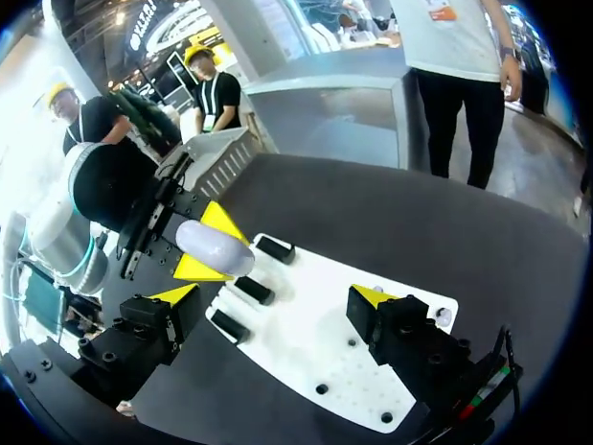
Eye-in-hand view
* **depth to the spot at pixel (420, 128):** 718 millimetres
* **depth separation the spot at pixel (321, 320) to the spot at pixel (198, 141):** 381 millimetres
* **the spot at pixel (347, 229) z-depth:** 269 millimetres
